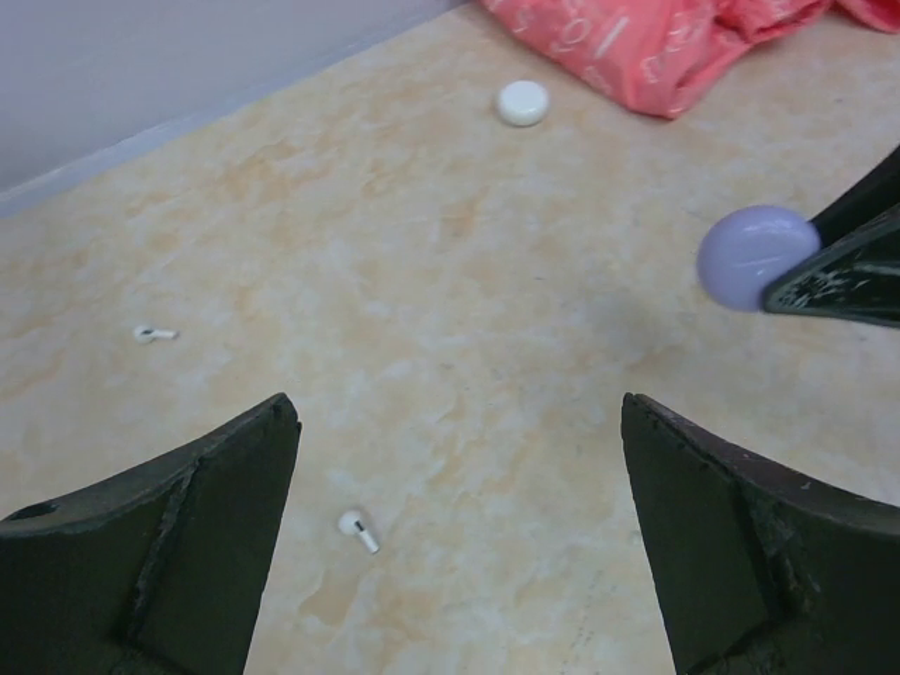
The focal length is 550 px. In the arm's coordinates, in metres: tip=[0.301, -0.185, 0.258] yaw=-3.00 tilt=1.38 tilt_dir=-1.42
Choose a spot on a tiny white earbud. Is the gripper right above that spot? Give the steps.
Tiny white earbud: at (352, 523)
Where the gripper would land: (495, 548)
Gap right in the image ≈ -0.093 m
Gap up in the image ≈ 0.014 m
Image right, in the arm's axes = (cos(yaw), sin(yaw)) = (cos(-3.00), sin(-3.00)) = (-0.990, -0.141)
Image up, in the arm's axes = (-sin(yaw), cos(yaw)) = (0.141, -0.990)
Move = gap right × image right + gap up × image up = -0.093 × (-0.990, -0.141) + 0.014 × (0.141, -0.990) = (0.094, -0.001) m
Goal = tip + move = (0.301, -0.185) + (0.094, -0.001) = (0.395, -0.186) m
Length of the move = √(0.094² + (-0.001)²) = 0.094 m
Lined up (within 0.02 m)? 0.094 ≥ 0.02, so no
